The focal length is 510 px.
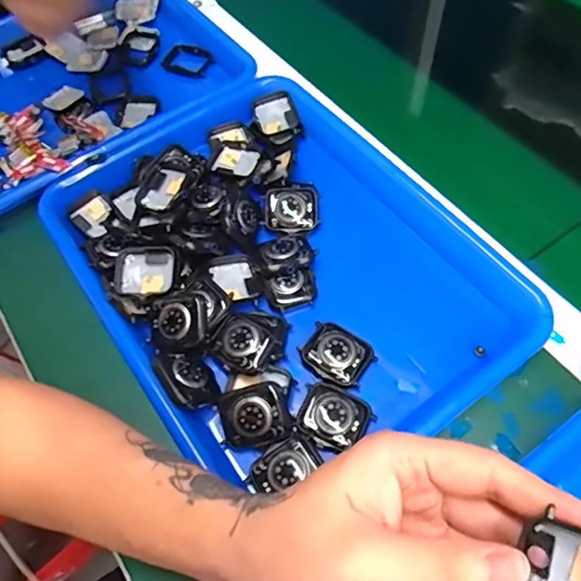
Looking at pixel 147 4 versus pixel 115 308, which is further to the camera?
pixel 147 4

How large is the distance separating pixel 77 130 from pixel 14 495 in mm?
321

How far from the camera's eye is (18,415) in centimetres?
28.3

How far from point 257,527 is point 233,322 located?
16.0cm

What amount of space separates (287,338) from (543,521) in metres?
0.206

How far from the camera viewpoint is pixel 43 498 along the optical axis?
0.900 feet

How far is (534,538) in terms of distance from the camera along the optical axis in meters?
0.181

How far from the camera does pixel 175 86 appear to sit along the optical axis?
50.7 centimetres

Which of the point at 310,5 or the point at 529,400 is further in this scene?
the point at 310,5

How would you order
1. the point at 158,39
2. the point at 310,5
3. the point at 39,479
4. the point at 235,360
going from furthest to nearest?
1. the point at 310,5
2. the point at 158,39
3. the point at 235,360
4. the point at 39,479

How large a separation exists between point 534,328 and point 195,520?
0.777ft

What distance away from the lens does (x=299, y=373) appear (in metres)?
0.343

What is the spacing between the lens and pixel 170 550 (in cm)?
24.1

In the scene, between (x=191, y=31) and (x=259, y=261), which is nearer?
(x=259, y=261)

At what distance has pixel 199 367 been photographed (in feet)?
1.107

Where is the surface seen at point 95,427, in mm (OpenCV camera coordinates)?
(-106, 75, 279)

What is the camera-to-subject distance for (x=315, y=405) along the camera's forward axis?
0.329 meters

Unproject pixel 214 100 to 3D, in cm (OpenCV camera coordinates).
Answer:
(-6.7, -16.9, 45.4)

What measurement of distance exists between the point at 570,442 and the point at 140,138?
15.38 inches

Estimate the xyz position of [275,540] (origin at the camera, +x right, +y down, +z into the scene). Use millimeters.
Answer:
(-6, 102, 207)

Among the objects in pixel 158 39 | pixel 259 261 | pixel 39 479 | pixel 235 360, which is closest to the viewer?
pixel 39 479

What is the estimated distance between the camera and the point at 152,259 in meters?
0.375

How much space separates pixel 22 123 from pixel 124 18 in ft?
0.541
